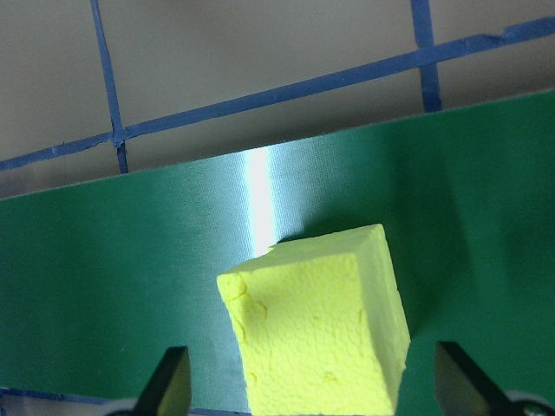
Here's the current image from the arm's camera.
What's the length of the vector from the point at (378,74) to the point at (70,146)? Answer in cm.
26.9 cm
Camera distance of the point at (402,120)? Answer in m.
I'd say 0.176 m.
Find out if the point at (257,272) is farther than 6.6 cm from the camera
Yes.
